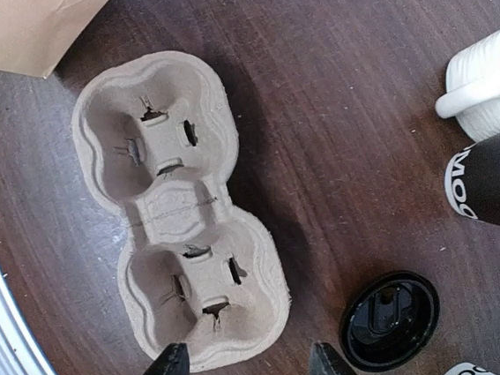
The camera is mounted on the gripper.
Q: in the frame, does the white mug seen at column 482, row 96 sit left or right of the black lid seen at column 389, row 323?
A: right
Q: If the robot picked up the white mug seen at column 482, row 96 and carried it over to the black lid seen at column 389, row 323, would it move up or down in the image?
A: down
